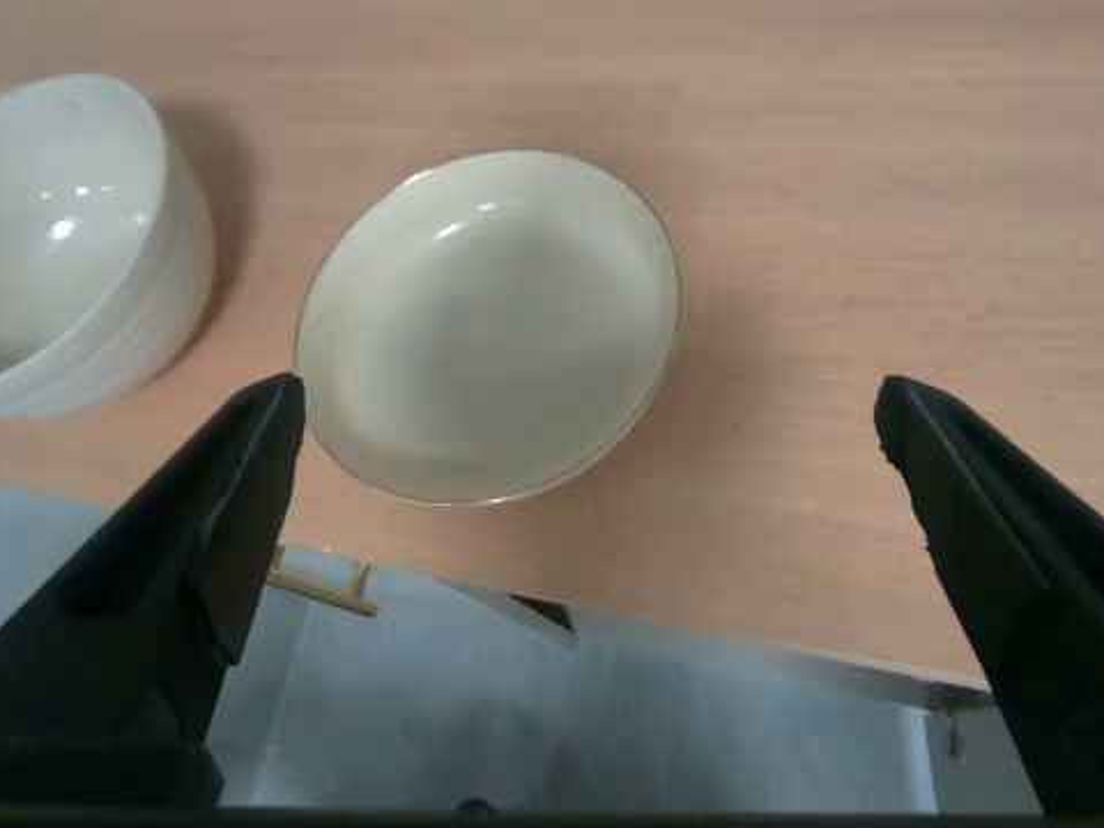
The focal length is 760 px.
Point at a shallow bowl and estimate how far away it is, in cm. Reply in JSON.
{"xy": [493, 323], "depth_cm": 27.3}
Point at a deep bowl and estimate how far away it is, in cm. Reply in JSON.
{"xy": [26, 242], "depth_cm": 32.5}
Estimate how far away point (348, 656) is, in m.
1.048
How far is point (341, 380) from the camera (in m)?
0.273
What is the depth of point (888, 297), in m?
0.247
